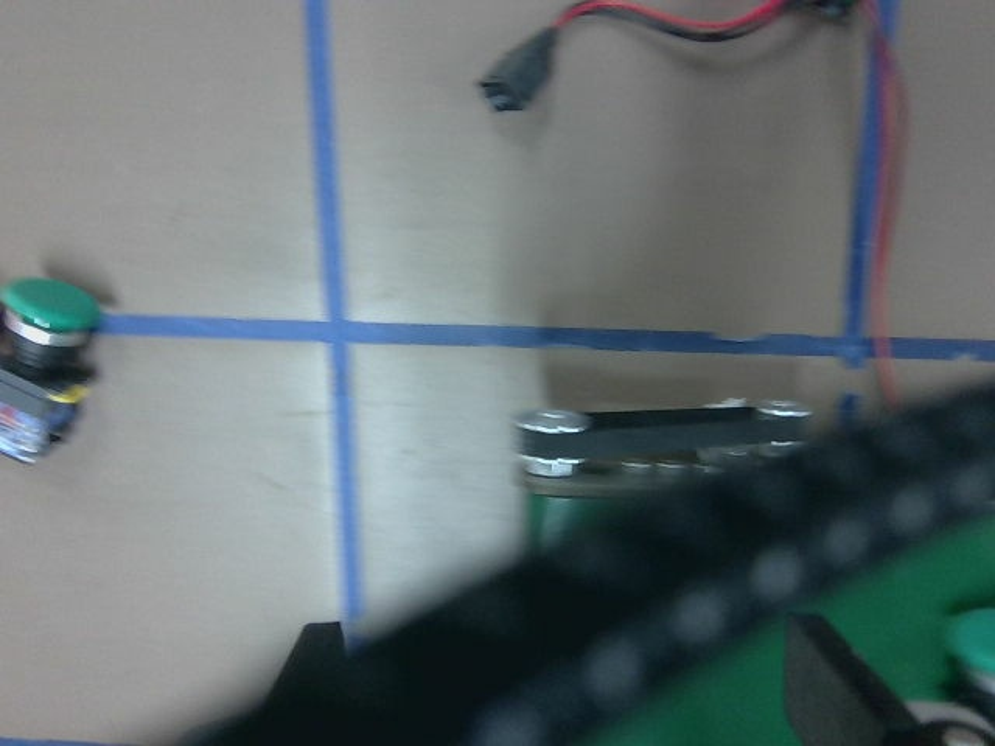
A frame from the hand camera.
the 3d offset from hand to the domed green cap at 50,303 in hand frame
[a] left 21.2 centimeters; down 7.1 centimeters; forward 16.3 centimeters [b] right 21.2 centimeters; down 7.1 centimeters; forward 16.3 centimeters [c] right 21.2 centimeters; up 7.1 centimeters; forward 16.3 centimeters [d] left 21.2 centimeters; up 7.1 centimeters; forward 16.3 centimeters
d
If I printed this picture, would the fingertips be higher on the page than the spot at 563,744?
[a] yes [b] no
a
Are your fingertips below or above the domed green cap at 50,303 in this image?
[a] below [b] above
a
